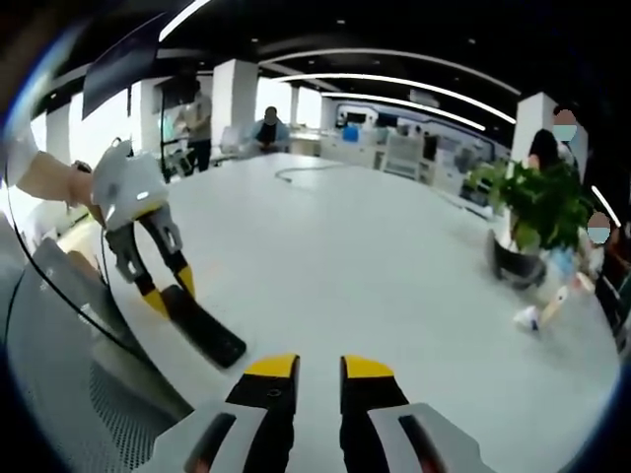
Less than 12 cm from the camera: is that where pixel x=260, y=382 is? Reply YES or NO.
YES
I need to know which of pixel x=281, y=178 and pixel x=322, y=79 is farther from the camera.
Between pixel x=281, y=178 and pixel x=322, y=79, the object deeper in the scene is pixel x=322, y=79.
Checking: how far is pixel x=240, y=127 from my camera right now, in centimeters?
The distance from the camera to pixel x=240, y=127 is 249 cm.
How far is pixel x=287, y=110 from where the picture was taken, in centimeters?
The distance between the lens and pixel x=287, y=110 is 419 cm.
